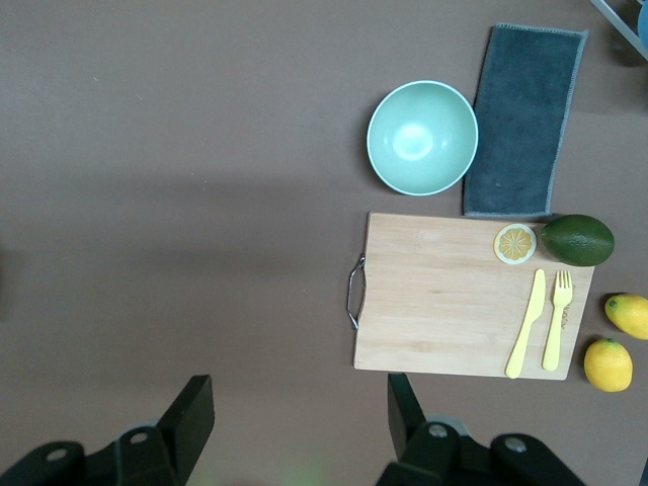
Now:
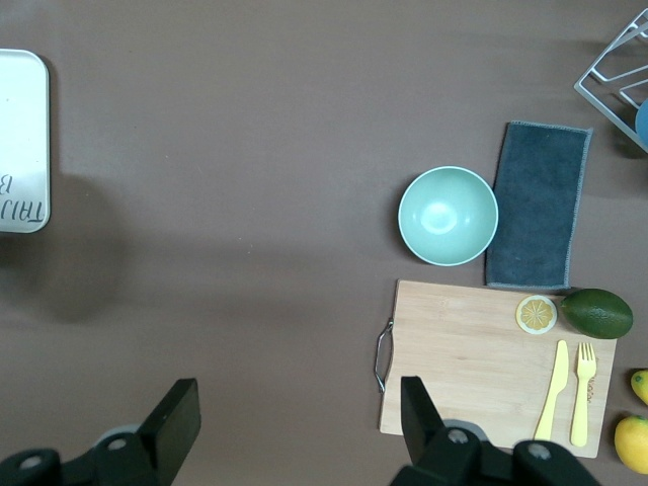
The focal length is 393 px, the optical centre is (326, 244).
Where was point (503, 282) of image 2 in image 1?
[482, 211]
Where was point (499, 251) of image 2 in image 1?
[478, 177]
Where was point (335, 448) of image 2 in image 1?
[310, 385]
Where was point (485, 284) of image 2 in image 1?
[462, 213]
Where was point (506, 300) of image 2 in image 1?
[484, 230]
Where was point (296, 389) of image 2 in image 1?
[266, 330]
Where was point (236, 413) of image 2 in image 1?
[205, 357]
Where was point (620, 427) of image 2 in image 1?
[590, 350]
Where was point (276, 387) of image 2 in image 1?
[245, 329]
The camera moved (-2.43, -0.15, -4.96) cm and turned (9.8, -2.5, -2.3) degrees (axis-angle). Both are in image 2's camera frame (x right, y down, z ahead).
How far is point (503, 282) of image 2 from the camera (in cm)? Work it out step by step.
Same point in image 1: (482, 211)
Lens distortion: small
Corrected for the turn = (482, 211) rotated by (-9.8, 2.5, 2.3) degrees = (502, 285)
Disparity in y = 285 − 282 = 3 px, too small to triangulate
Depth ≈ 57.3 cm
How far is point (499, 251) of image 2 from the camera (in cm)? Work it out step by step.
Same point in image 1: (478, 177)
Lens distortion: small
Corrected for the turn = (478, 177) rotated by (-9.8, 2.5, 2.3) degrees = (497, 251)
Disparity in x = 497 − 499 = -2 px, too small to triangulate
Depth ≈ 57.2 cm
